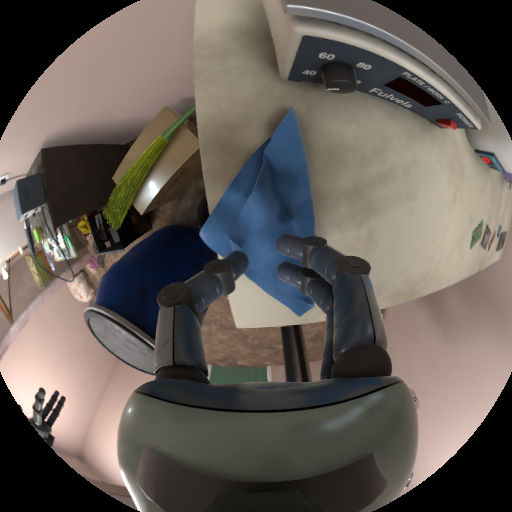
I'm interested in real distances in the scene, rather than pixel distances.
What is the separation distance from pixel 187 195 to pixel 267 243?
102.1cm

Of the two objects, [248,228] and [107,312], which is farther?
[107,312]

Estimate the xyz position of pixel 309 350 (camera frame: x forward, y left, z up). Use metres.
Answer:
(1.783, -0.656, -1.158)

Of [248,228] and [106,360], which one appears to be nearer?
[248,228]

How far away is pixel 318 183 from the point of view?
0.124 meters

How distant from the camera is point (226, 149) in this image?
0.113 m

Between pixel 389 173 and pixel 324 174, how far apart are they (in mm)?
73

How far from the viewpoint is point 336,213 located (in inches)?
5.35

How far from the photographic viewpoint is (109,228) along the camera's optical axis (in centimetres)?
78.3

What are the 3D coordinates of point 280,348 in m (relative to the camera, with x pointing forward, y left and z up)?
(1.743, -0.283, -1.068)

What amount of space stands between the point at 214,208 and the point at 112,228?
1.089m

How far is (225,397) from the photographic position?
0.088ft

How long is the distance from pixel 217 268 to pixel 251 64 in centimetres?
16.8

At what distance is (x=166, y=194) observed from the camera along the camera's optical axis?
74.3 cm

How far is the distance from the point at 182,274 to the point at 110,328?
14.28 inches

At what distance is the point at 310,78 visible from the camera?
70 mm

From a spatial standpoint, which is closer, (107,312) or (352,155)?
(352,155)

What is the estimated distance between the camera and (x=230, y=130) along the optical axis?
0.347ft

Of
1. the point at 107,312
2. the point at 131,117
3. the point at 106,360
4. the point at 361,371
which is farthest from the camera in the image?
the point at 106,360

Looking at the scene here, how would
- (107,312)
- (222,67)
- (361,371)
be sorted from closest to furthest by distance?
1. (361,371)
2. (222,67)
3. (107,312)

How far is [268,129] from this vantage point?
105mm

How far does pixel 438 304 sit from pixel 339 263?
124.3 centimetres

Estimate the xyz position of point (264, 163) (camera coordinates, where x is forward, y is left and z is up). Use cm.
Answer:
(10.9, -0.6, 6.6)
